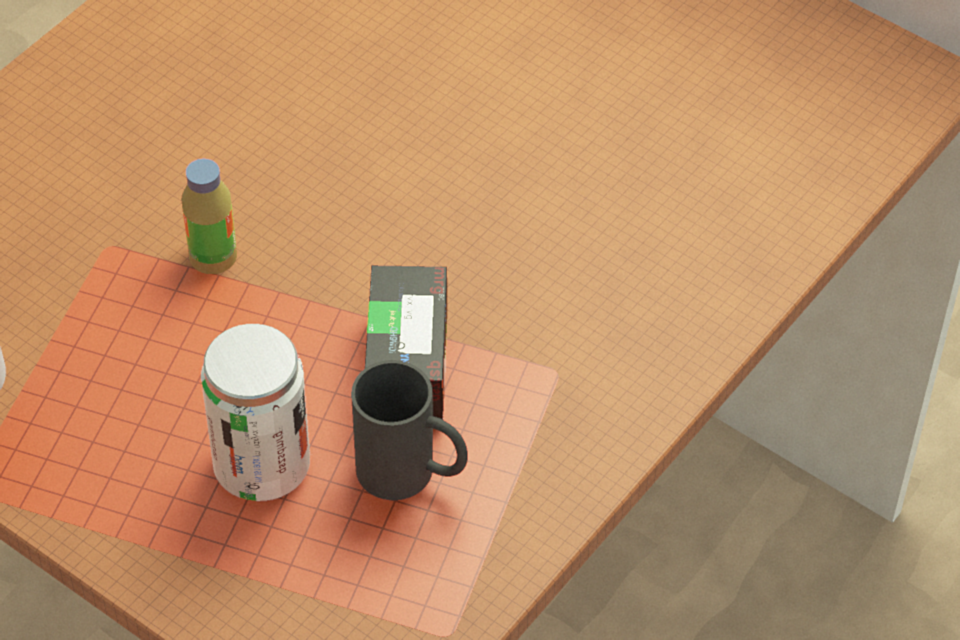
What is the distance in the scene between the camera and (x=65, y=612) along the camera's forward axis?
2.921 m

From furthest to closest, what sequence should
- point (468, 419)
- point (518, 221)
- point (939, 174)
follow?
point (939, 174) > point (518, 221) > point (468, 419)

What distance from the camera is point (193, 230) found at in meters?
2.182

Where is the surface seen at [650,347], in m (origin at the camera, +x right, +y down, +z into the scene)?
(0.154, 0.025, 2.177)

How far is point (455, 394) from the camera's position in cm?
214.2

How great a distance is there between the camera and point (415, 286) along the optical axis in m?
2.127

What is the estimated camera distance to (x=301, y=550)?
2040 mm

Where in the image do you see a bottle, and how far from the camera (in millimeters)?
[208,219], 2165 millimeters

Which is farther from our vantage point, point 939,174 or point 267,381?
point 939,174

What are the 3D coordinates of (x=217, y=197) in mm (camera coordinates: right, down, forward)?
(-235, -110, 2157)

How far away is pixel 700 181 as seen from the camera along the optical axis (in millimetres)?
2301

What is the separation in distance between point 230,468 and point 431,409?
17.9cm

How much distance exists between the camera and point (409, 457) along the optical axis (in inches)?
79.81

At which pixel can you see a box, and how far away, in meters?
(410, 322), 2.102 meters

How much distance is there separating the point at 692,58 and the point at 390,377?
55.6 centimetres

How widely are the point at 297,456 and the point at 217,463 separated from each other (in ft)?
0.227

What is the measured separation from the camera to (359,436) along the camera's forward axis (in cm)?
202.2

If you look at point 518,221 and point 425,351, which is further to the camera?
point 518,221

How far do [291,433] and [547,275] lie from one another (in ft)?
1.109
